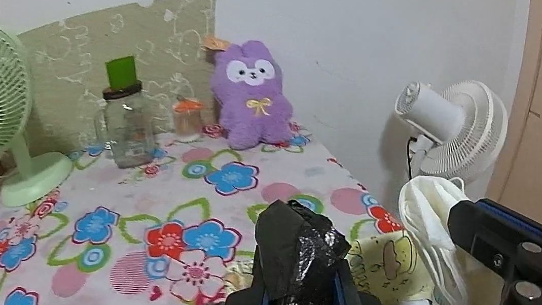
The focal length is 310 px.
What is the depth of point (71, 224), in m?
0.364
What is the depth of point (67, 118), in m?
0.521
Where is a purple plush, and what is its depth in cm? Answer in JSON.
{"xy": [247, 79], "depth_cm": 54.3}
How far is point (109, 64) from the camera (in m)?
0.412
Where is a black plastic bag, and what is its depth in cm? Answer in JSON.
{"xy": [300, 248], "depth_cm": 10.4}
